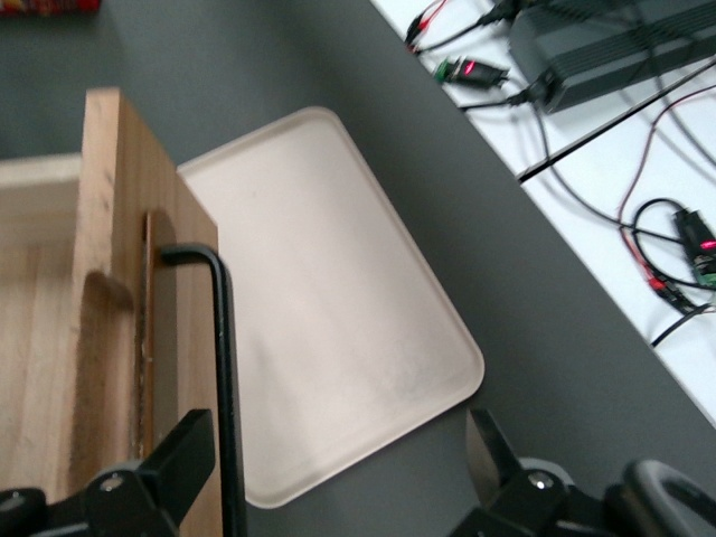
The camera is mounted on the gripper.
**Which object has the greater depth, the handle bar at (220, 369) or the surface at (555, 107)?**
The surface at (555, 107)

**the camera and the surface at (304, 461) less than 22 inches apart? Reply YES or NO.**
YES

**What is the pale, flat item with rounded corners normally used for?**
It looks like a tray, which is normally used for holding or carrying things.

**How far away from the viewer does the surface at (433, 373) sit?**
About 18 inches

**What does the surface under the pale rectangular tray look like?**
It is a plain, dark grey, flat surface.

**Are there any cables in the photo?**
Yes, there are several cables at the upper right.

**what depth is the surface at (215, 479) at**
About 7 inches

